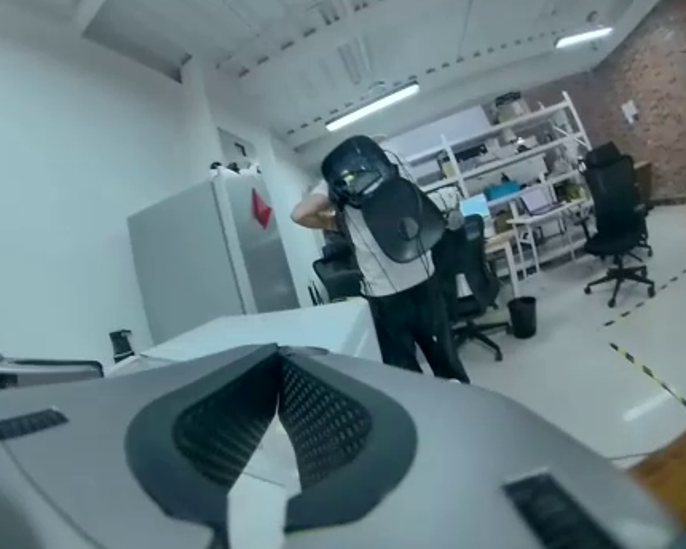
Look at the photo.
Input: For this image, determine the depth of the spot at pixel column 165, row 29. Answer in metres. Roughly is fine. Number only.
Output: 0.82
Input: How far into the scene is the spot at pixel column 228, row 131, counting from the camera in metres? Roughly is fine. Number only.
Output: 1.44
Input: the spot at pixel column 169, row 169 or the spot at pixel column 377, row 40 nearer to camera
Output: spot at pixel column 169, row 169
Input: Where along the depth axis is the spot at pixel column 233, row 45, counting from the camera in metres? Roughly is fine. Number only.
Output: 1.27
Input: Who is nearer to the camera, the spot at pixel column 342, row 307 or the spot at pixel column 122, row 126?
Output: spot at pixel column 342, row 307
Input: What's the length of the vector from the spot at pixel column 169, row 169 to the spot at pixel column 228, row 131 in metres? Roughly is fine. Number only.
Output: 0.58
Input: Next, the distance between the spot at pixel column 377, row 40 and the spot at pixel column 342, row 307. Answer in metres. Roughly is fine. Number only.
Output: 2.70
